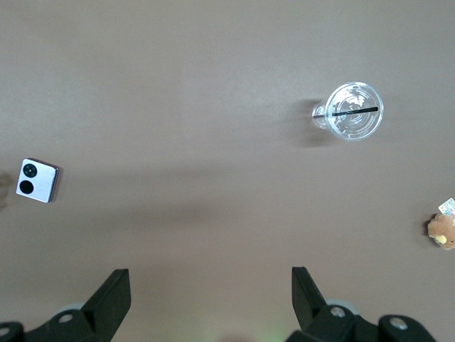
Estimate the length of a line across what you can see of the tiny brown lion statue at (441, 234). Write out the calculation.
Real size ≈ 7.4 cm
Edges: (441, 214), (441, 246)
Size in the image = 246 − 214 = 32 px
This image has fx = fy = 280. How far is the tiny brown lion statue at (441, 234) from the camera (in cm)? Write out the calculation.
Depth = focal length × real size / size in the image = 280 × 7.4 / 32 = 64.8 cm
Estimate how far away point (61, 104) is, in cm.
60.2
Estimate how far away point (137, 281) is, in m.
0.668
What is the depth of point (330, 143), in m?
0.605
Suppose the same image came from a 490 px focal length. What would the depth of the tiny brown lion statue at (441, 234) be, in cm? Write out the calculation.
Depth = focal length × real size / size in the image = 490 × 7.4 / 32 = 113.3 cm
